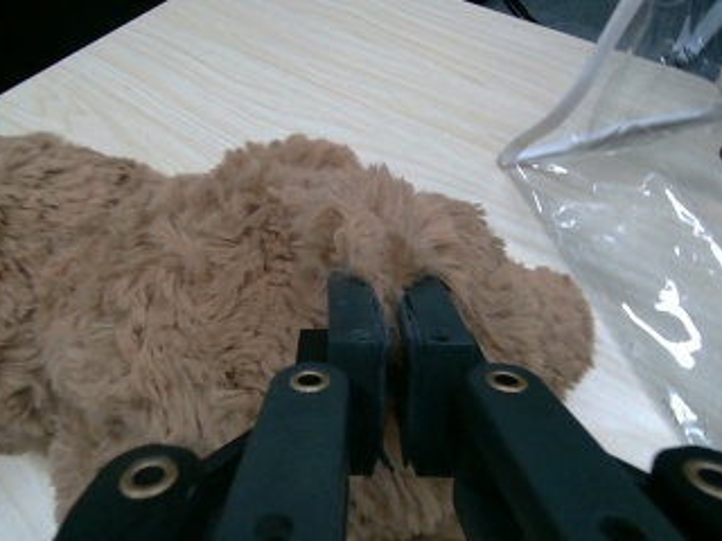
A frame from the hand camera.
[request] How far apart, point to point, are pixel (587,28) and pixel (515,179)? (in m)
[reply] 1.635
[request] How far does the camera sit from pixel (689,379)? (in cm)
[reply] 27.1
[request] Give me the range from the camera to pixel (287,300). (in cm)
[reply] 13.0
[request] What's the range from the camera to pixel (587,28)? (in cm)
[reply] 166.3
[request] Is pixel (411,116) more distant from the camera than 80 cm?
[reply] nope
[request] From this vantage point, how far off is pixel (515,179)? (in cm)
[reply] 35.8
